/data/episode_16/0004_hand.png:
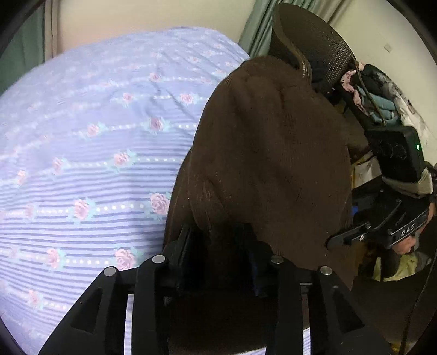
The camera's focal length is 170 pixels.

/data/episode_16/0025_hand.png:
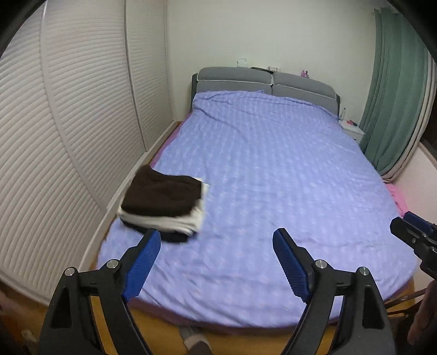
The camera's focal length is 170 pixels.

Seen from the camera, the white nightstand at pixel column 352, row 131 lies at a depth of 64.5 in.
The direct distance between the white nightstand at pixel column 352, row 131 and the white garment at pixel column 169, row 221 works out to 96.2 in.
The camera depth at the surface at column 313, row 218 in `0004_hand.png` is 5.4 in.
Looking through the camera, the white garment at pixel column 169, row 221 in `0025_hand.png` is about 21.6 in away.
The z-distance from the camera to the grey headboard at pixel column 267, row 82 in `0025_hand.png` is 63.4 in.
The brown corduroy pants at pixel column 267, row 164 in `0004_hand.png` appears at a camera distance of 5.5 in.
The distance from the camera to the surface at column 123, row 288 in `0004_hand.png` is 2.4 in.
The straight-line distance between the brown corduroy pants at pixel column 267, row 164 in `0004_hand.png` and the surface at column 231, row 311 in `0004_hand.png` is 4.8 in.
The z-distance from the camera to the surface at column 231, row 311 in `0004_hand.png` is 3.7 in.
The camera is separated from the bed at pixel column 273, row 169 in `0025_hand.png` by 33.2 in.
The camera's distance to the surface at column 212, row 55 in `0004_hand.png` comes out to 11.4 in.
